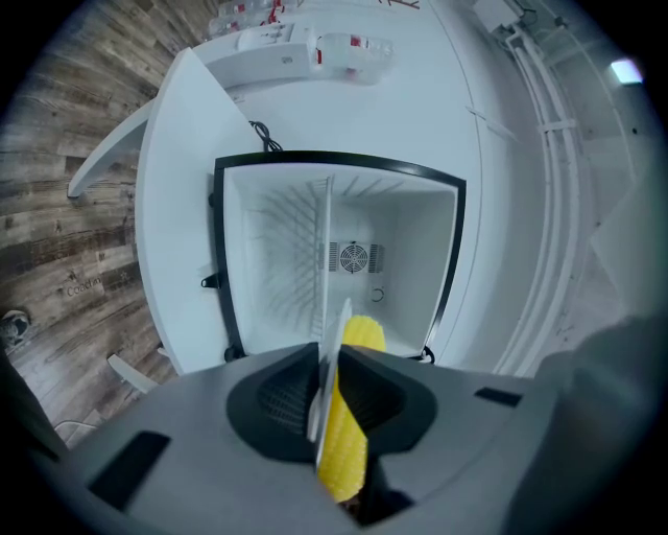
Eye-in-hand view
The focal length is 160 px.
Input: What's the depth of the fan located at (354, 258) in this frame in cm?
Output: 47.1 cm.
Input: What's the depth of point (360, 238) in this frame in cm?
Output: 46.3 cm.
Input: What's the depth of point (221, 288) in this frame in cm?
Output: 26.3 cm.
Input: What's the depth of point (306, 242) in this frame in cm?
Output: 45.5 cm.
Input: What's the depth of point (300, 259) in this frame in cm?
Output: 46.7 cm.
